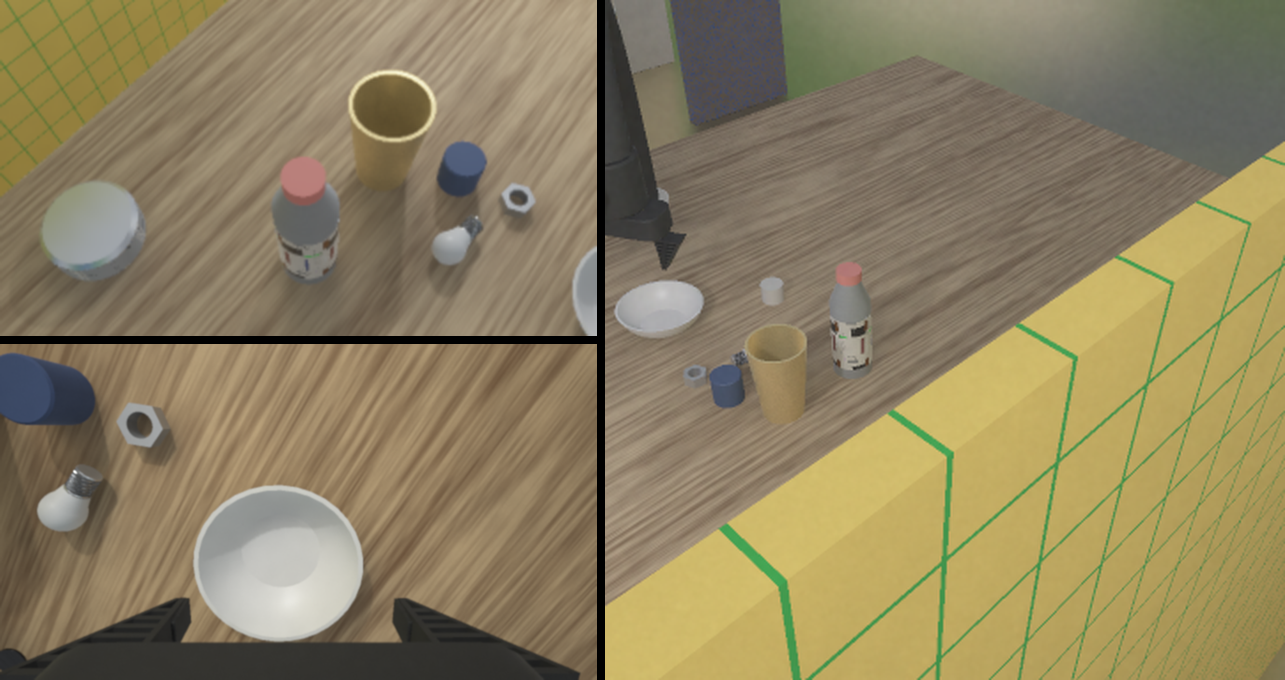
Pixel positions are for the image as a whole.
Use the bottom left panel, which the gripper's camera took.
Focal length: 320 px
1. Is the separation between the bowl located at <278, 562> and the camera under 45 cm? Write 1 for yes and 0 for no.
1
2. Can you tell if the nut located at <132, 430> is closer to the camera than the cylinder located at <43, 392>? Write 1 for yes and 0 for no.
0
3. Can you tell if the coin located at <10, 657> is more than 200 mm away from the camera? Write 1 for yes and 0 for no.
1
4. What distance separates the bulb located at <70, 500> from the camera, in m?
0.207 m
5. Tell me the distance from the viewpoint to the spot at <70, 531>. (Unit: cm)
23.7 cm
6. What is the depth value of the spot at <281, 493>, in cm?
20.5 cm
